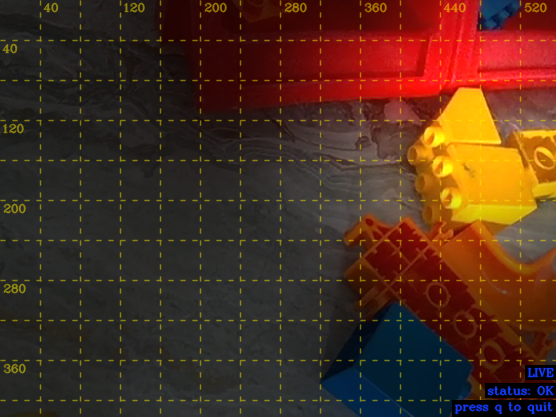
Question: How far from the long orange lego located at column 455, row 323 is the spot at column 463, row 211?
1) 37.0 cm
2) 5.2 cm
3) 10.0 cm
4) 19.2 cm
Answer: 2

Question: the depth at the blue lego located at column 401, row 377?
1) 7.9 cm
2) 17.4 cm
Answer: 2

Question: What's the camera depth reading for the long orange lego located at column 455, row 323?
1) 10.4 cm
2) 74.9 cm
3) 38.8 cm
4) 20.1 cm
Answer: 4

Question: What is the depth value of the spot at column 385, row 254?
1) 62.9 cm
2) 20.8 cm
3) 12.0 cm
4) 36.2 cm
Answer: 2

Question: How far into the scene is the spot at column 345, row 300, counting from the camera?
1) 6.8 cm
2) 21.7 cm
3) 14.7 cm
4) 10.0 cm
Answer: 2

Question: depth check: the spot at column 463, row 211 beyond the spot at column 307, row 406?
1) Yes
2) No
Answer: 1

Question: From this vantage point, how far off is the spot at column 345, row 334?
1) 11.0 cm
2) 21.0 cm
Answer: 2

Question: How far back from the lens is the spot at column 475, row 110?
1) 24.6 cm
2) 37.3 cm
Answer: 1

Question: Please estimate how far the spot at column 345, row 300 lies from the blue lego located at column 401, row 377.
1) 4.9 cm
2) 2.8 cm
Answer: 1

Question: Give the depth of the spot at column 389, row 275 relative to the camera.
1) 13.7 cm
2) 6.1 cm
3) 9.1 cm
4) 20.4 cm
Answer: 4

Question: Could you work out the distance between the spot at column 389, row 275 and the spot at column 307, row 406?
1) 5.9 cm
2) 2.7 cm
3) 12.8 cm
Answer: 1

